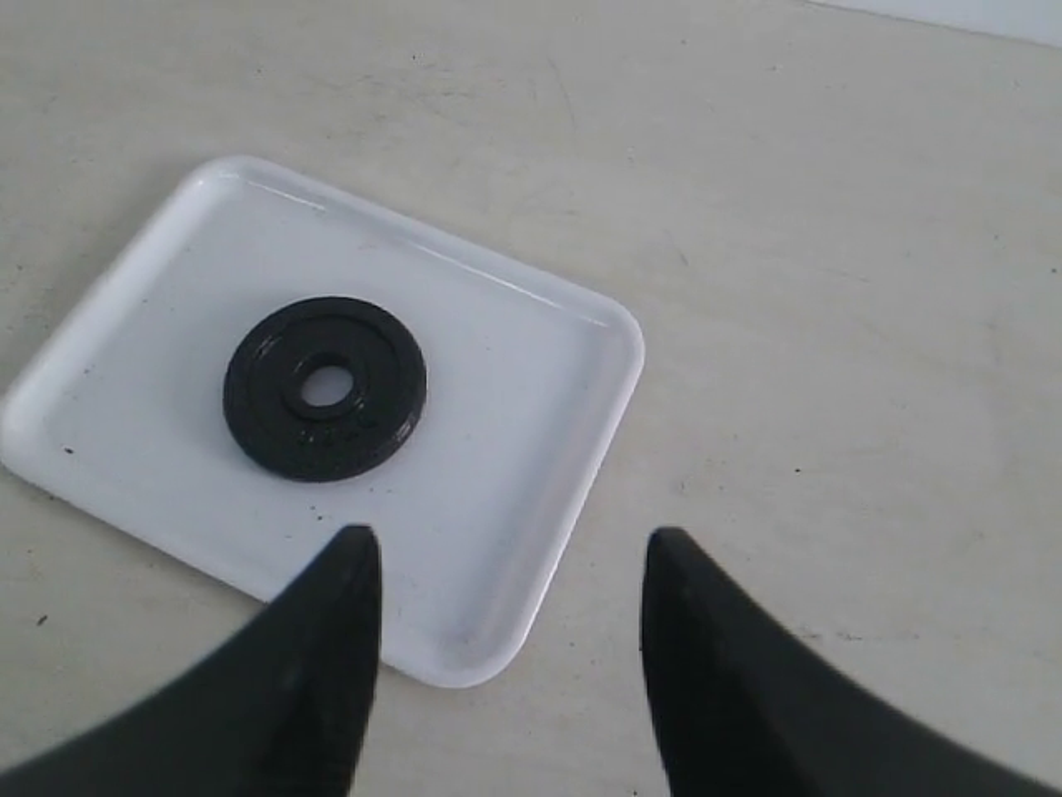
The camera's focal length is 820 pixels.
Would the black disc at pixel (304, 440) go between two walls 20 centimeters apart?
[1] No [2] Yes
[2]
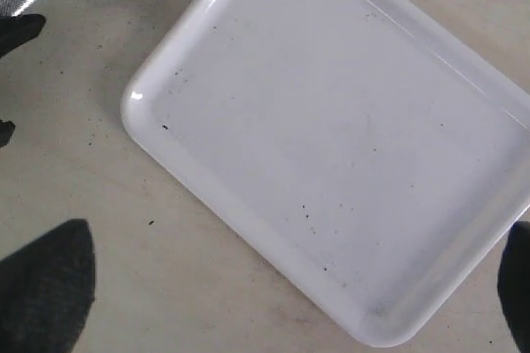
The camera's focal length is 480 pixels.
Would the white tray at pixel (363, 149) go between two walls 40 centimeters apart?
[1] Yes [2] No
[1]
